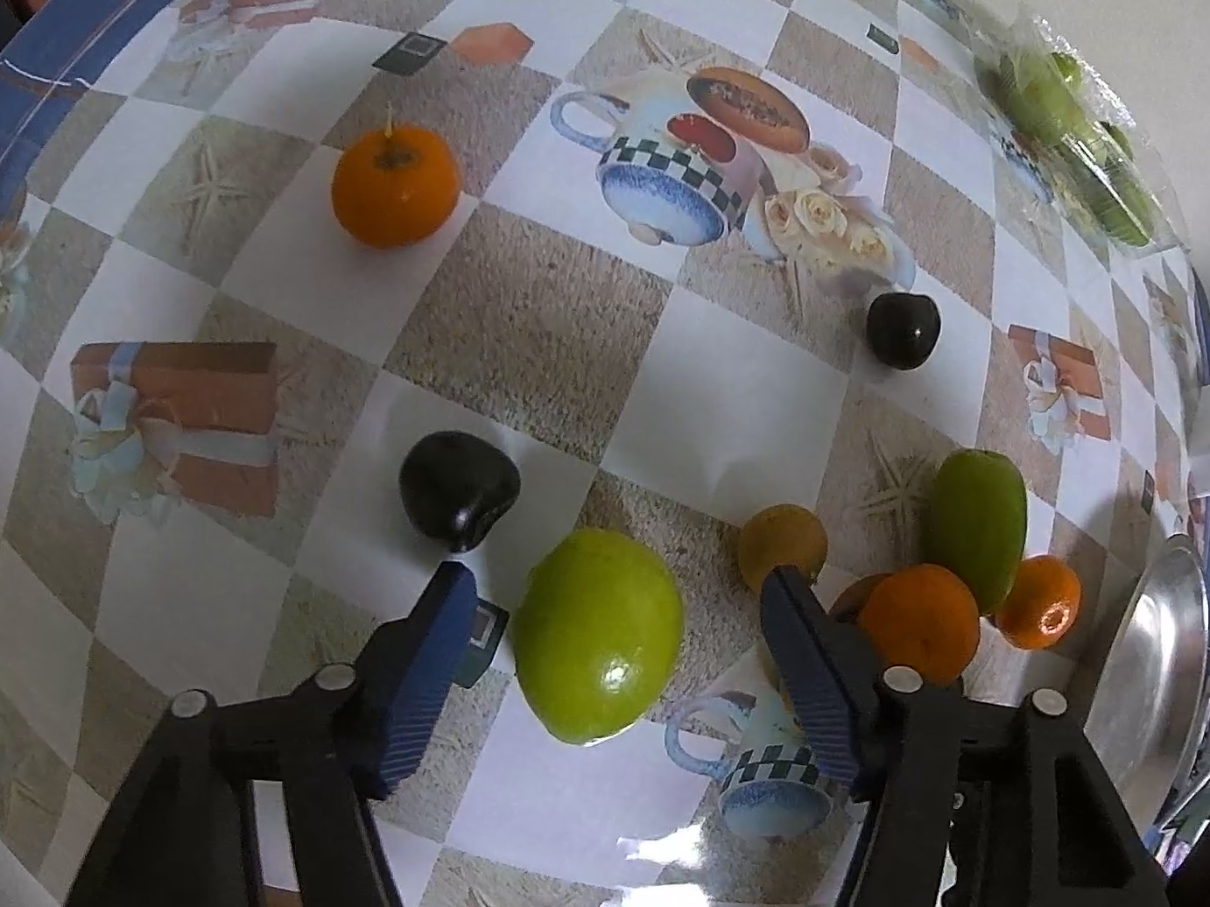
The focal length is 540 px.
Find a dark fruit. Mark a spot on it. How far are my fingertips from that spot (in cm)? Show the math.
Where the fingertips would meet: pixel (612, 567), depth: about 13.1 cm
Dark fruit: pixel (460, 485), depth: about 11.8 cm
Forward = object depth - fingertip depth = 11.8 - 13.1 = -1.3 cm
Right of the fingertips: about -3.4 cm
Down from the fingertips: about -2.2 cm
Total distance = sqrt(forward^2 + right^2 + down^2) = sqrt((-1.3)^2 + (-3.4)^2 + (-2.2)^2) = 4.3 cm
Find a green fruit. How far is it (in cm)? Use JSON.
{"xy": [596, 623], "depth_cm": 10.5}
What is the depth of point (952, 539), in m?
0.142
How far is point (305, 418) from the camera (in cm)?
13.2
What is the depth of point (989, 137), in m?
0.217
